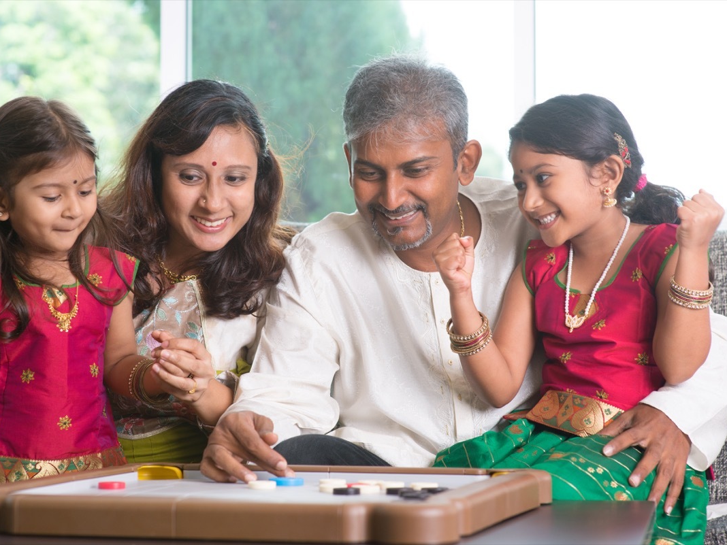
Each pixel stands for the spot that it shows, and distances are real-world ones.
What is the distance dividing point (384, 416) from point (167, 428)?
20.2 inches

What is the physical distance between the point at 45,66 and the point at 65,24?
301 mm

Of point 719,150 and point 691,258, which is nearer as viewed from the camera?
point 691,258

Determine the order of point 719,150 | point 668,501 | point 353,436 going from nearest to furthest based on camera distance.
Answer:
point 668,501
point 353,436
point 719,150

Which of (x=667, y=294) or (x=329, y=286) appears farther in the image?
(x=329, y=286)

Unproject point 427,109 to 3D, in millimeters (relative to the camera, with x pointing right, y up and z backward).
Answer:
(147, 377, -1979)

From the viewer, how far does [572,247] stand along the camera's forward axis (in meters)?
1.98

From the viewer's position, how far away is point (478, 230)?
2.14m

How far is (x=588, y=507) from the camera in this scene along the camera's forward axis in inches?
45.2

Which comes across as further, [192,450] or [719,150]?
[719,150]

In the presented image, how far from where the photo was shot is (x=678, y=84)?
3982mm

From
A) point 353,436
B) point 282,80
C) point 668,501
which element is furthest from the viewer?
point 282,80

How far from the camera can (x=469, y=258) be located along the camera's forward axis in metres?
1.76

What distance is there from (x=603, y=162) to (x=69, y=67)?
4.47 meters

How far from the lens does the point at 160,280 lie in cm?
210

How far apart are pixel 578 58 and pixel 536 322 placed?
8.49 ft

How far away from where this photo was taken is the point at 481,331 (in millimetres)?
1767

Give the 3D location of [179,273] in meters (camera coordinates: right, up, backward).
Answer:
(-0.46, 0.00, -2.13)

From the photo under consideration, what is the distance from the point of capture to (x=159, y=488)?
115 centimetres

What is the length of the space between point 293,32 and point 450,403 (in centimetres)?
353

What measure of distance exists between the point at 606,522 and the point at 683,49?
346 cm

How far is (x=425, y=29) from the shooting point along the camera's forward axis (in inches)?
182

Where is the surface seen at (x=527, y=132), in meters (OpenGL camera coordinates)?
(0.36, 0.31, -1.91)
